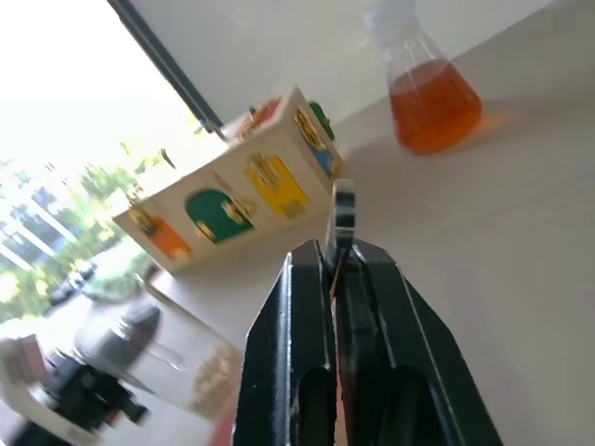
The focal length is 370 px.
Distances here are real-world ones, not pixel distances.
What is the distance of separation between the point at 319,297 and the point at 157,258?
52.3 cm

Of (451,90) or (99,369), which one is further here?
(451,90)

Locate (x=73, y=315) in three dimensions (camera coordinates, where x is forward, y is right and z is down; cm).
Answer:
(69.4, -41.9, 17.4)

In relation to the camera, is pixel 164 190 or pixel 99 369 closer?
pixel 99 369

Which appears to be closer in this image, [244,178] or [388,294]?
[388,294]

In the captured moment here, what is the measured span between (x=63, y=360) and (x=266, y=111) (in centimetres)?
33.3

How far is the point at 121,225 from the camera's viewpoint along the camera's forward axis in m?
0.516

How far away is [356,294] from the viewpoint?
0.073 m

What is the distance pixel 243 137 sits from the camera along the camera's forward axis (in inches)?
16.12

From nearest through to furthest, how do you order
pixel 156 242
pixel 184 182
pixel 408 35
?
pixel 408 35 → pixel 184 182 → pixel 156 242

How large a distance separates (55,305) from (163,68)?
1.883 feet

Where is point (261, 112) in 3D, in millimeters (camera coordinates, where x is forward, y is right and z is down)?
(451, -39, -138)

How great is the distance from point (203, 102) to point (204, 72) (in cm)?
6.9

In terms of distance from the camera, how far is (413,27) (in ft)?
1.261

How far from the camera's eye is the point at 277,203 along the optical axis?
445mm

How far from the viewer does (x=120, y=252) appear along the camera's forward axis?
2.308 ft

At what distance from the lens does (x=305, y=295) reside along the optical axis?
2.72 inches

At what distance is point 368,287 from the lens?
0.240ft

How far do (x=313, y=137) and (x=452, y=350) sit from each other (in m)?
0.418

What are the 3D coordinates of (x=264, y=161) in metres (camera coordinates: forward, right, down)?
(0.411, -0.032, -0.071)

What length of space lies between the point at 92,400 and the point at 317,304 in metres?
0.297

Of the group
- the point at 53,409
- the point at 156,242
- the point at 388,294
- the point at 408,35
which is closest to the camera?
the point at 388,294

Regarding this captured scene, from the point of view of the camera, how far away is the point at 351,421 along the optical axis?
65 mm
